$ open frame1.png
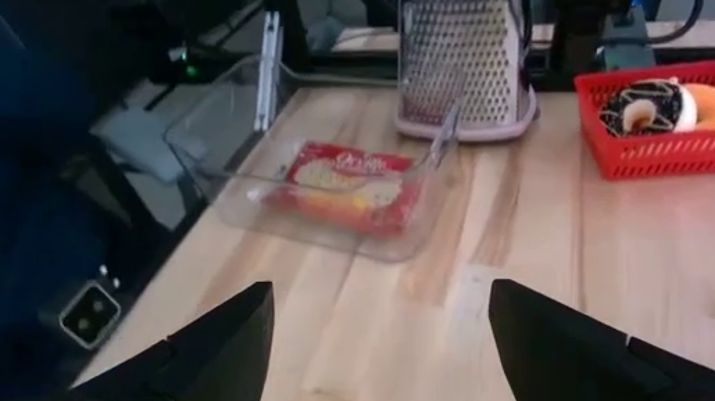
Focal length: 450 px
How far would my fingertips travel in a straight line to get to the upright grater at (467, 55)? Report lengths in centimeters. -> It's 40.1 centimetres.
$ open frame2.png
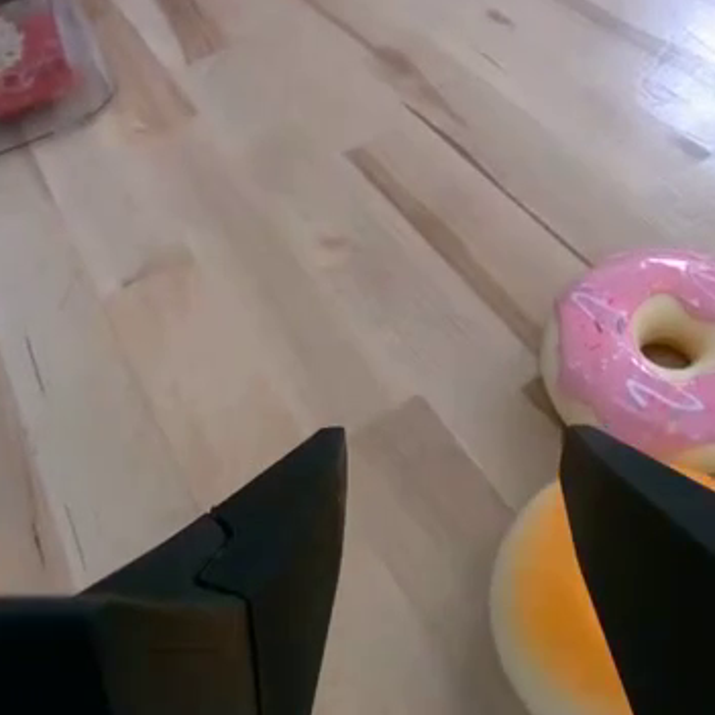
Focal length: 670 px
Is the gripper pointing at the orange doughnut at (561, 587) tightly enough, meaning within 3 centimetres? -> no
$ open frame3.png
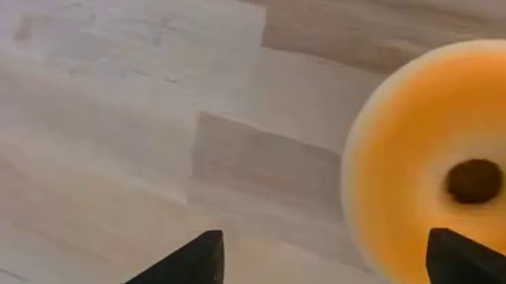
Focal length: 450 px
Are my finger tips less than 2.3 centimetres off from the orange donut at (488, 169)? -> no
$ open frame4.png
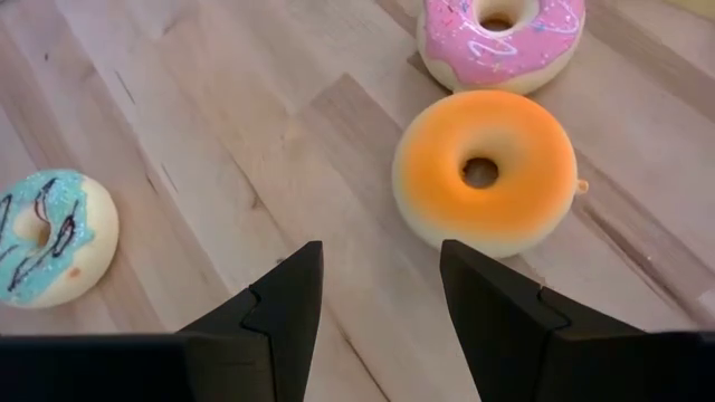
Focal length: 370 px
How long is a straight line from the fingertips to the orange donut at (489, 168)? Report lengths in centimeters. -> 9.8 centimetres away.
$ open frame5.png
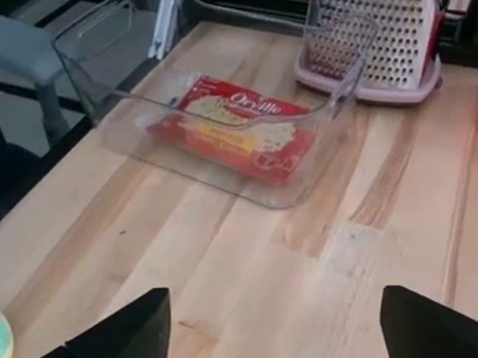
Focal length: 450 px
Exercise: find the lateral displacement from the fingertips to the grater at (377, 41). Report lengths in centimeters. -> Estimate: 12.0 centimetres to the right.
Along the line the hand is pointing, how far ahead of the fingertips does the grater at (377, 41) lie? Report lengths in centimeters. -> 38.3 centimetres in the pointing direction.
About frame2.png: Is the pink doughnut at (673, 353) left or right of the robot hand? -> Hmm, right.
